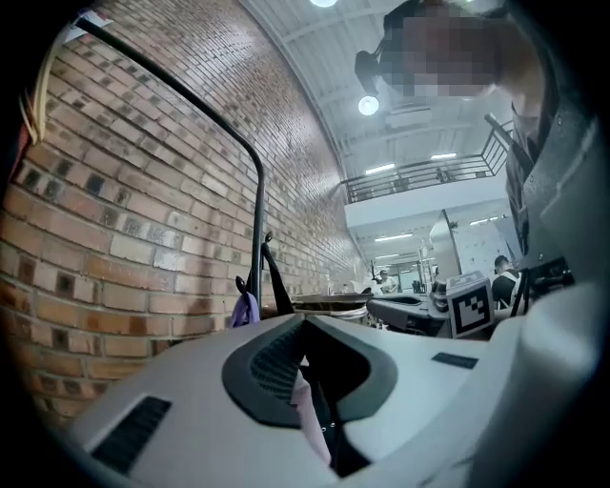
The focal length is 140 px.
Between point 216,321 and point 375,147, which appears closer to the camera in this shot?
point 216,321

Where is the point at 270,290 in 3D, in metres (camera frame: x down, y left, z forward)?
(0.244, 0.186, 0.710)

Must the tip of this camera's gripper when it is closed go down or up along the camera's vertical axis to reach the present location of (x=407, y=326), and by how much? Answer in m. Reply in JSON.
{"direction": "down", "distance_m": 0.070}

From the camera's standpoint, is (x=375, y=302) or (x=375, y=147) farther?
(x=375, y=147)

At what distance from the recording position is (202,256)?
428 mm

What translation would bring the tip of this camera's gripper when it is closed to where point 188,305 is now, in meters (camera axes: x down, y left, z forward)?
(0.139, 0.371, 0.240)

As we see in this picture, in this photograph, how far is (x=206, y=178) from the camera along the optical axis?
46.7cm

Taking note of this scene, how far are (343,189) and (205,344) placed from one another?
4921 millimetres

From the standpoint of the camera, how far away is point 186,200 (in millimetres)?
393

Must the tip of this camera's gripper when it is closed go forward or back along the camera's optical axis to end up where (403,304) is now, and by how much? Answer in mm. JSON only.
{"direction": "forward", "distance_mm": 85}

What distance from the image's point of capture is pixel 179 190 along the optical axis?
0.37 meters

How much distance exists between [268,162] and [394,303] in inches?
39.62

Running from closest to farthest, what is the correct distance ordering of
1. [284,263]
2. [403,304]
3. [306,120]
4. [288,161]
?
[403,304] < [284,263] < [288,161] < [306,120]

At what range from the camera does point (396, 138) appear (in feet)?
12.23

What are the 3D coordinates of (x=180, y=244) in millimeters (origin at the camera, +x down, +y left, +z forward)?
(4, 390, 364)

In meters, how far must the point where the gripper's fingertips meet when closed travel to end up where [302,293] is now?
0.96

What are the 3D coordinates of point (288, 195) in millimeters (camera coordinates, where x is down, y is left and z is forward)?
(-361, 137, 1062)

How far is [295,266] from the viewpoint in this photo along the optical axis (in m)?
1.00

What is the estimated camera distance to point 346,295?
758 mm

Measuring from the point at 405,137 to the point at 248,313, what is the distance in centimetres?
603.9

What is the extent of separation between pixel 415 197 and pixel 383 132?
98.26 inches

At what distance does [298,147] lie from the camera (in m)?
1.46

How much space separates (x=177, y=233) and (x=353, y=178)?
15.967 feet

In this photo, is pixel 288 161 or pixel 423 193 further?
pixel 423 193

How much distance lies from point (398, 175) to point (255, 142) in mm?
4529

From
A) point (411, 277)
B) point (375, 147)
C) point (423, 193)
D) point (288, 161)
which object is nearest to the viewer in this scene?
point (288, 161)

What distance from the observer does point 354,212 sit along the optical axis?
395.4 centimetres
